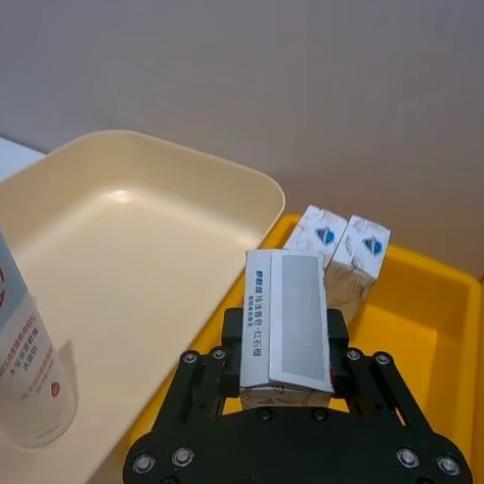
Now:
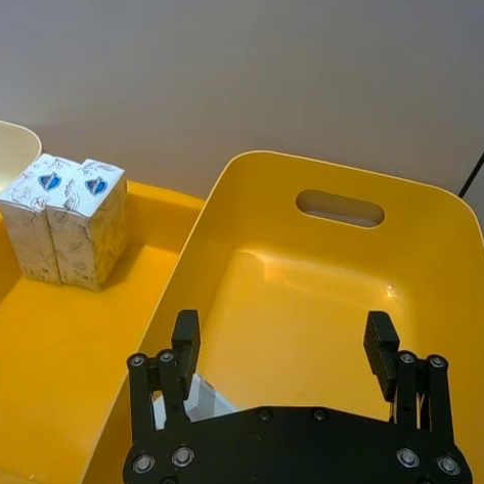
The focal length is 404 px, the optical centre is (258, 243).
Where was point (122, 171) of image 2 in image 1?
[389, 232]
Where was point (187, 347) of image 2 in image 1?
on the gripper
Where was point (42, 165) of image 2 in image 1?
[313, 217]
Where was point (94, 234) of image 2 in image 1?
[367, 295]
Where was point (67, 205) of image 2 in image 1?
[354, 263]
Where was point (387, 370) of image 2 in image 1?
on the gripper
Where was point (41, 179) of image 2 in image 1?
[318, 232]
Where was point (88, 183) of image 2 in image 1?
[365, 242]
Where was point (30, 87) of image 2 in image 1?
[287, 139]
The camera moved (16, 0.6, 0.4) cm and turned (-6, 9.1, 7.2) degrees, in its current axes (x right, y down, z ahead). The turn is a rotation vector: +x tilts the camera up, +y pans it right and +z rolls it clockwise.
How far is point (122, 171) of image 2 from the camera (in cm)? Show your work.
In image 1: (389, 232)
Lens distortion: small
Without the rotation = (389, 232) rotated by (6, -9.1, -7.2) degrees = (317, 179)
Parallax in x = 317 - 122 = 195 px
Pixels from centre = 317 - 258 = 59 px
Depth = (focal length * move right - pixels from centre * move ahead) / parallax = (404 * 16 - 59 * 0.4) / 195 = (6464 - 23.6) / 195 = 6440.4 / 195 = 33.0 cm
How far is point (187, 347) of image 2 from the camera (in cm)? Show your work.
In image 1: it moves with the camera, so can't triangulate
Estimated depth ≈ 15.3 cm
